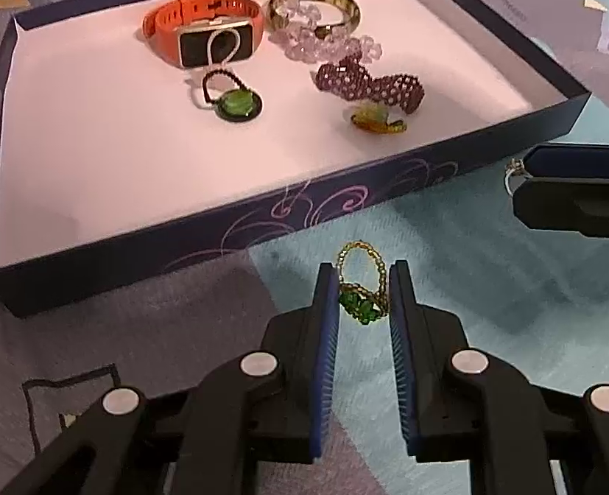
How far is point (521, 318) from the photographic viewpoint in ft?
0.541

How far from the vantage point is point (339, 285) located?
0.420ft

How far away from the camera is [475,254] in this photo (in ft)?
0.593

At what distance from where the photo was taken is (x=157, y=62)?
232mm

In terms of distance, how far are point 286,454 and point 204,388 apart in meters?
0.019

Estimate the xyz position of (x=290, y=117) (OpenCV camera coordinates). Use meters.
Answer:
(-0.007, -0.063, 0.216)

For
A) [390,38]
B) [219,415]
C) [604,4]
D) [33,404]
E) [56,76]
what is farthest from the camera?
[604,4]

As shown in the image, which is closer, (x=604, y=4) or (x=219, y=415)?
(x=219, y=415)

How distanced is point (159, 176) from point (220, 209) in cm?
5.8

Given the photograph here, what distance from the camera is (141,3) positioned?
240 millimetres

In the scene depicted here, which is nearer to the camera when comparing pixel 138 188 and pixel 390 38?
pixel 138 188

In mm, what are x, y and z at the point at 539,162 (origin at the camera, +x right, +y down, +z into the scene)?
(84, -28, 145)

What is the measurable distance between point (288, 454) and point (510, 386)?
41 millimetres

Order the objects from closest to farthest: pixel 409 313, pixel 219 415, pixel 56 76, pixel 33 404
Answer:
1. pixel 219 415
2. pixel 409 313
3. pixel 33 404
4. pixel 56 76

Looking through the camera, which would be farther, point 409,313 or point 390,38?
point 390,38

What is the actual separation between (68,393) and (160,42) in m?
0.186

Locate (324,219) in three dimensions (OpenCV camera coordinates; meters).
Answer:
(0.008, -0.011, 0.182)

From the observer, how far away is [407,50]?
0.258 metres

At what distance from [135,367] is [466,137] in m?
0.158

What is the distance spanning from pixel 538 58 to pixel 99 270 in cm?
25.4

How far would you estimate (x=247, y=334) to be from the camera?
0.158m

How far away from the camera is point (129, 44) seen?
9.42 inches

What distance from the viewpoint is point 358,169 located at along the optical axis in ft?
0.530
